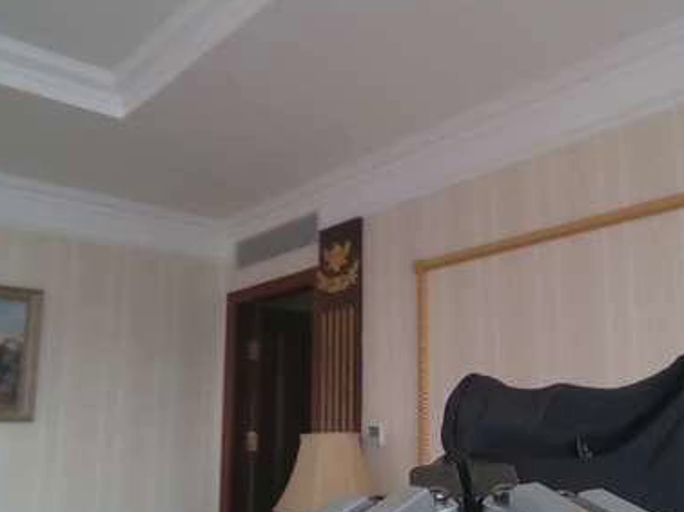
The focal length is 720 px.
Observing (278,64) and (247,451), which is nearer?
(278,64)

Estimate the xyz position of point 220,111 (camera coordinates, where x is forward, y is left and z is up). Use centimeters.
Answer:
(278.6, 44.7, 53.4)

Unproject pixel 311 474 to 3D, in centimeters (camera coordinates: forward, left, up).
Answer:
(263.4, 11.4, -81.5)

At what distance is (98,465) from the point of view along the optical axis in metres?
3.489

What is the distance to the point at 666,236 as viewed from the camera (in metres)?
2.037

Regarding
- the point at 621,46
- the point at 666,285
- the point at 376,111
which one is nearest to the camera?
the point at 666,285

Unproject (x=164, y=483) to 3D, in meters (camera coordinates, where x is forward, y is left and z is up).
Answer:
(3.657, 0.898, -1.159)

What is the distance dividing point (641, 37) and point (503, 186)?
2.232 ft

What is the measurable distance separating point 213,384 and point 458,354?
69.62 inches

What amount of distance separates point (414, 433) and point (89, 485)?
1.688m

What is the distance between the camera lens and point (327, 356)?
126.37 inches

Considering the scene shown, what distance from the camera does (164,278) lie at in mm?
3889

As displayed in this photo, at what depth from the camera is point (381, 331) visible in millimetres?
2979

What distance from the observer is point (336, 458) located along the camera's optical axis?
265.2 cm

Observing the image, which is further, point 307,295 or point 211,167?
point 307,295

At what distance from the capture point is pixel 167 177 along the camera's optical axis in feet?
11.399

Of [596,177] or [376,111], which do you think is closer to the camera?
[596,177]

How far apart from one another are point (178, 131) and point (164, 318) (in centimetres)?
123.5

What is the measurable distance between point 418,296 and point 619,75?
1101mm

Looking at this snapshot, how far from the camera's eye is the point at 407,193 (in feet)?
9.807

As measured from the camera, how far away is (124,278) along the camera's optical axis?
375.8 cm

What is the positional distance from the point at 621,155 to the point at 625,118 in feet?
0.383

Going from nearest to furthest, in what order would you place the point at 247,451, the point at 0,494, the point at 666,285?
the point at 666,285 → the point at 0,494 → the point at 247,451
